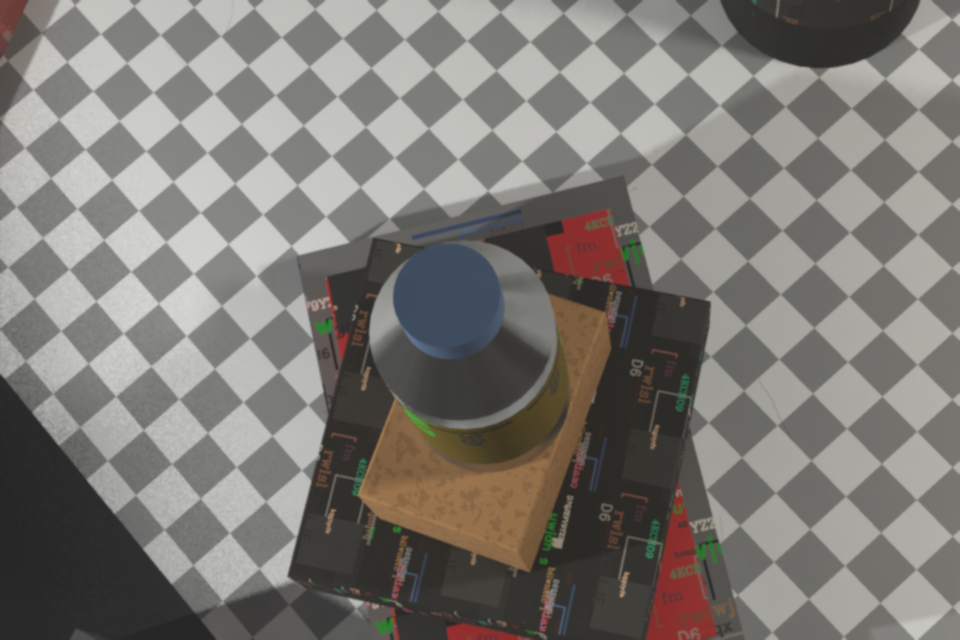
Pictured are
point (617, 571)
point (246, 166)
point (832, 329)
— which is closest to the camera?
point (617, 571)

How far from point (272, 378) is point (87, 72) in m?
0.17

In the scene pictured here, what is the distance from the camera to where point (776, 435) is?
2.348 feet

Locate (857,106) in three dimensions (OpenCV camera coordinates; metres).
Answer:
(0.158, -0.089, 0.749)

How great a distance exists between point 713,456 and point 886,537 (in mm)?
74

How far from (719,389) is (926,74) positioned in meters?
0.16

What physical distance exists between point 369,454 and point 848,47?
0.26m

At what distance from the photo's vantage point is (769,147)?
748 millimetres

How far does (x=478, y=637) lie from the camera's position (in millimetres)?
675

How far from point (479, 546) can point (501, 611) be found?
3.4 cm

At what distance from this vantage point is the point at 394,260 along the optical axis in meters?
0.68

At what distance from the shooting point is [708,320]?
672 mm

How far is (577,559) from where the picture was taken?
641 millimetres

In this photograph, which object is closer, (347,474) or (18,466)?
(347,474)

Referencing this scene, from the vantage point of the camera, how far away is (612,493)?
64.6 centimetres

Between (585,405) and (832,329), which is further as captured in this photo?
(832,329)

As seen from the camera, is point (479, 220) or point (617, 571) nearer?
point (617, 571)

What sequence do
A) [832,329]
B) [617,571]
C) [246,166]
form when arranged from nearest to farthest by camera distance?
[617,571] → [832,329] → [246,166]

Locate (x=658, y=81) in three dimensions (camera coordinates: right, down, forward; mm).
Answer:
(76, -101, 761)

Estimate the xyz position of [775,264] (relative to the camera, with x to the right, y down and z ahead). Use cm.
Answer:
(12.1, -2.3, 73.5)

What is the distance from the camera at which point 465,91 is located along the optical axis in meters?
0.77

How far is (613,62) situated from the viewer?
0.77 meters

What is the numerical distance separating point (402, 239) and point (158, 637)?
0.19m
